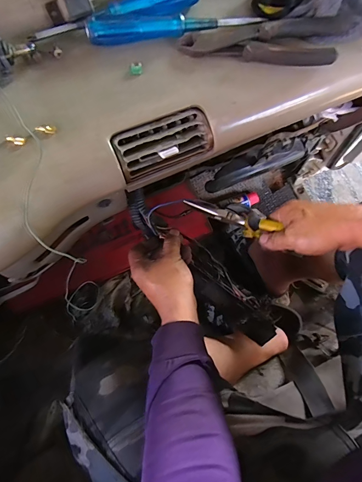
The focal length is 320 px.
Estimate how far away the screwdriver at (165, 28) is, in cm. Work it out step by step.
Edge pixels: (85, 27), (264, 21)
Real span across the view: about 19.4 cm
Span in pixels = sqrt((264 - 85)^2 + (27 - 21)^2) = 179 px
Distance from the camera = focal length * real span / span in pixels = 320 * 19.4 / 179 = 34.7 cm
